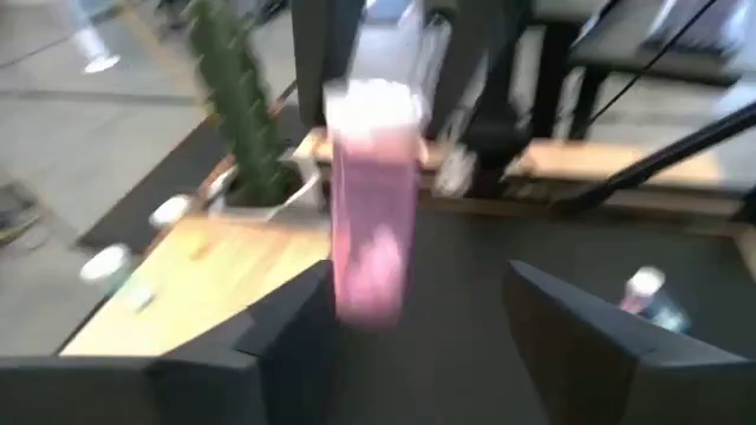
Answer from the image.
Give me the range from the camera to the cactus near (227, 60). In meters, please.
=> 0.381
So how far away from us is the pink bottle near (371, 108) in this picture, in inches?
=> 3.7
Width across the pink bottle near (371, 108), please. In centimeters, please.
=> 2.2
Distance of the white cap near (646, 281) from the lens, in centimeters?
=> 42.4
